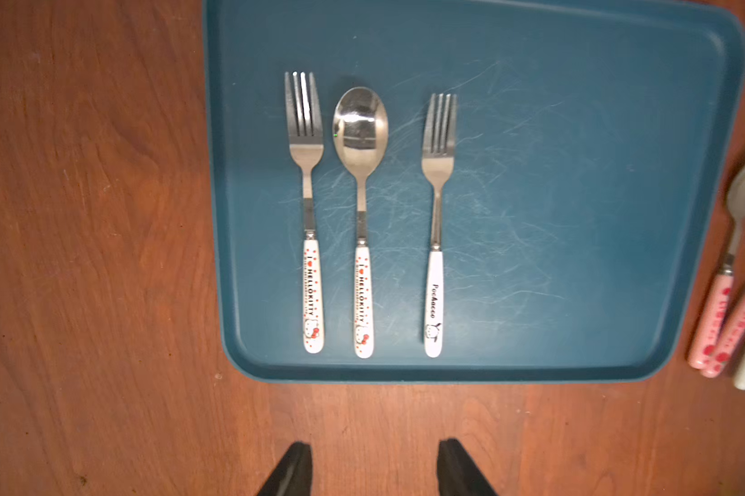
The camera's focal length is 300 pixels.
- Determine the axial distance between the fingertips and the fork seen at x=301, y=90.
A) 349 mm B) 1444 mm C) 710 mm D) 171 mm
- D
- Need the left-right offset of the blue tray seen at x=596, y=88 wrt the fingertips.
A) left: 159 mm B) right: 159 mm
- B
- Gripper-to-fork seen at x=301, y=90 alignment offset, please.
A) right: 53 mm and up: 98 mm B) right: 53 mm and down: 98 mm C) left: 53 mm and up: 98 mm D) left: 53 mm and down: 98 mm
- C
- how far do I still have to push forward to be even with the blue tray
A) 299 mm B) 193 mm
- B
- Hand frame: the blue tray's up/down offset from the tool axis?
A) down: 100 mm B) up: 100 mm
- B
